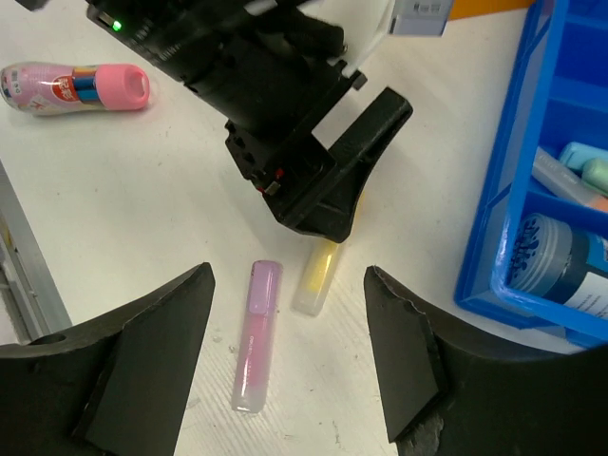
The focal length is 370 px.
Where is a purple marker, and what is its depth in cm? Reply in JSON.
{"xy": [248, 394], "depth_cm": 27.9}
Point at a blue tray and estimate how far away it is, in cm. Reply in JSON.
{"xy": [556, 104], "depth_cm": 29.3}
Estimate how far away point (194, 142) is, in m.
0.366
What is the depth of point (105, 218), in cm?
34.7
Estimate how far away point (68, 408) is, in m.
0.061
